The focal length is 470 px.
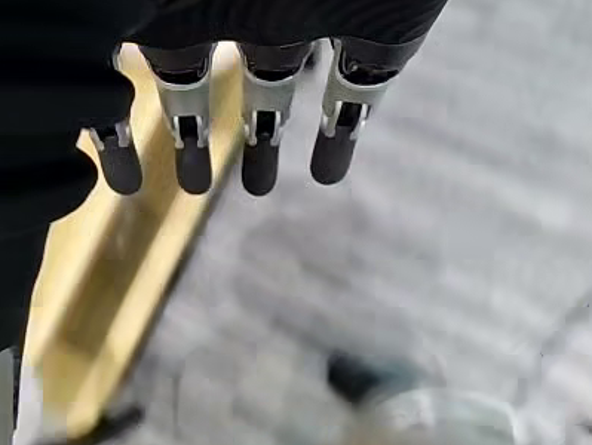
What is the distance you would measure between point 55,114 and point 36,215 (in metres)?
0.01

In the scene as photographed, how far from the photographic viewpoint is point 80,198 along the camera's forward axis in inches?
2.47

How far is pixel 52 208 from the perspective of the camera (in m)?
0.06

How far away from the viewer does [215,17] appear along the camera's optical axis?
3.45 inches

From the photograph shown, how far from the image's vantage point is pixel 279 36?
95 mm

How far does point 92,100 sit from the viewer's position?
6.0 cm

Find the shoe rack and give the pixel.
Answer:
[129, 266]

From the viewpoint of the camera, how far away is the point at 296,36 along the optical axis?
9.6cm

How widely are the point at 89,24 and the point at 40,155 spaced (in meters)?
0.02

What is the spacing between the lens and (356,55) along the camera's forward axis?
11.7 cm

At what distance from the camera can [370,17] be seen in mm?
94

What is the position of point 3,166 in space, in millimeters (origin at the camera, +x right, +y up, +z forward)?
(-34, 7, 52)

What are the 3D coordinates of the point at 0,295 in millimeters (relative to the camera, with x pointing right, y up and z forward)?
(-39, -10, 58)
